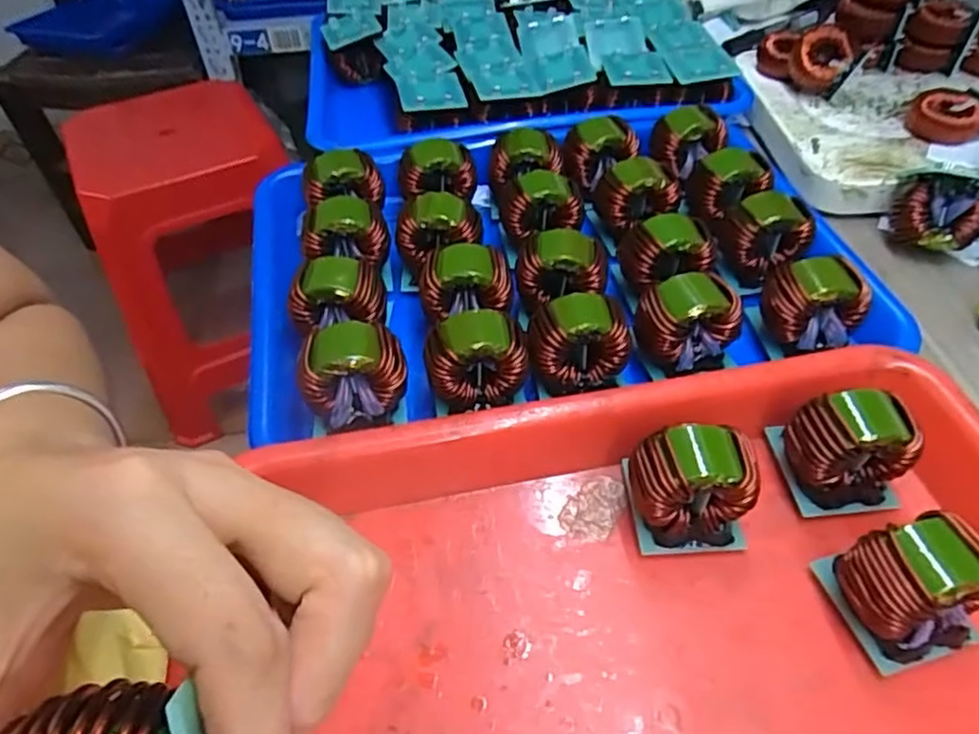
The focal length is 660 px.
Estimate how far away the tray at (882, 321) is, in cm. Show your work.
Opposite edges: (250, 411), (913, 316)
Actual size ≈ 39.2 cm
Apparent size = √((913 - 250)² + (411 - 316)²) = 670 px
Distance from the camera = focal length × actual size / apparent size = 660 × 39.2 / 670 = 38.6 cm
